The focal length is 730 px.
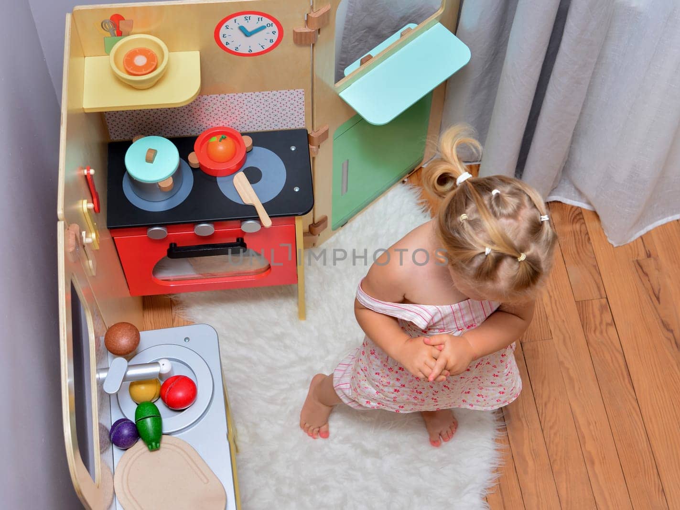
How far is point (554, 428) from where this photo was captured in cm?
154

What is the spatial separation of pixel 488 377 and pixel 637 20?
30.4 inches

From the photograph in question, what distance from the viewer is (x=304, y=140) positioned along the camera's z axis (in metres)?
1.45

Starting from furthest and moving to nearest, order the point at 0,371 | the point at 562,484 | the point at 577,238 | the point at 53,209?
1. the point at 577,238
2. the point at 562,484
3. the point at 53,209
4. the point at 0,371

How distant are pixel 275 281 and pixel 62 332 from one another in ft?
2.55

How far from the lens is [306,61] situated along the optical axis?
133 cm

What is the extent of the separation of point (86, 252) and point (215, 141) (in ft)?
1.29

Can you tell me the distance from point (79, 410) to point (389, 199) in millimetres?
1101

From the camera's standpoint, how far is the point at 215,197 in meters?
1.37

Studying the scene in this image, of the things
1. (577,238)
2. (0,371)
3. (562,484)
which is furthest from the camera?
(577,238)

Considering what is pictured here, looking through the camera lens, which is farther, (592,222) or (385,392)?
(592,222)

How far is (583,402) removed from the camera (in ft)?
5.15

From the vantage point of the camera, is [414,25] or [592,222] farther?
[592,222]

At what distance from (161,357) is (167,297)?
1.80ft

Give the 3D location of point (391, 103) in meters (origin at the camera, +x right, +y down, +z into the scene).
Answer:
(0.10, -0.31, 1.47)

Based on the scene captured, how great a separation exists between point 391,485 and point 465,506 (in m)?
0.15

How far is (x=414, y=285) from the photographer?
3.62 feet

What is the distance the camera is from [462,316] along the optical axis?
113 cm

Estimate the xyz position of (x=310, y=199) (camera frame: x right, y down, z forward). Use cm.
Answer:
(-6, -10, 137)

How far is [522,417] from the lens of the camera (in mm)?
1554

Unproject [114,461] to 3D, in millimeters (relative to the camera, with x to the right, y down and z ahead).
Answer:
(-315, 289, 1013)

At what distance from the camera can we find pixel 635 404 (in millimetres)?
1570

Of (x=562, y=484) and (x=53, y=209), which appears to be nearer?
(x=53, y=209)
